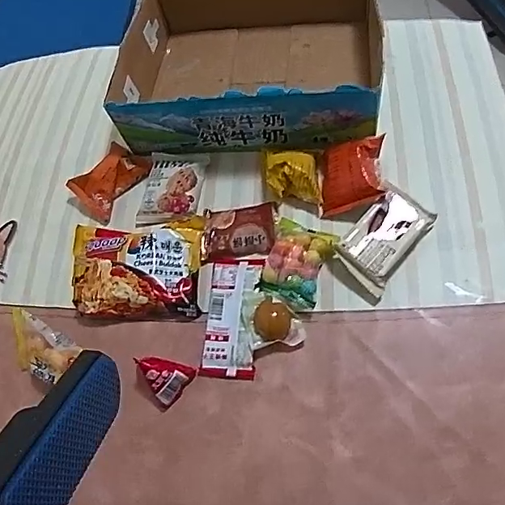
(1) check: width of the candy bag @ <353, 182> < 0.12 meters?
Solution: yes
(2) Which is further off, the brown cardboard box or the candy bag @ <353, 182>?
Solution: the brown cardboard box
